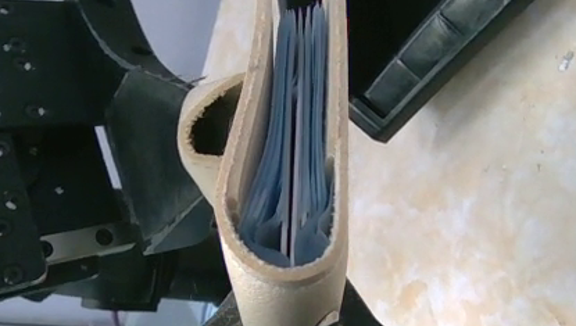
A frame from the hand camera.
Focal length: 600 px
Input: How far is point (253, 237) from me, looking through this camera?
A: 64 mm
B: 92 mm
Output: B
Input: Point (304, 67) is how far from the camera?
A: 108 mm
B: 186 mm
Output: A
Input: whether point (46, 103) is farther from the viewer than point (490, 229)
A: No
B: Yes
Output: A
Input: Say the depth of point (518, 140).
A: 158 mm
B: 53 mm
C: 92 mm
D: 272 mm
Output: D
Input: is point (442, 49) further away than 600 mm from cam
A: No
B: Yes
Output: A
